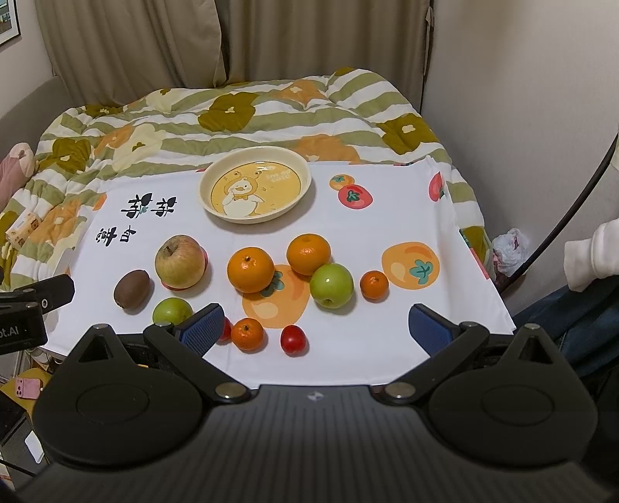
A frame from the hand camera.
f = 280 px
Next: the spot at pixel (x=445, y=206) or the spot at pixel (x=144, y=23), which is closer to the camera?
That's the spot at pixel (x=445, y=206).
which of the spot at pixel (x=447, y=378) and the spot at pixel (x=457, y=116) does the camera see from farther away
The spot at pixel (x=457, y=116) is further away.
How far into the scene is the spot at pixel (x=552, y=185), counting from the camera? Give it in centimeters.
About 59 centimetres from the camera.
Work out how far the spot at pixel (x=327, y=17) is from the camera's viewpoint. Give it in centimeters.
Estimated at 111 centimetres.
Depth reading at the spot at pixel (x=219, y=418)? Give it in centimeters.
Its depth is about 5 centimetres.
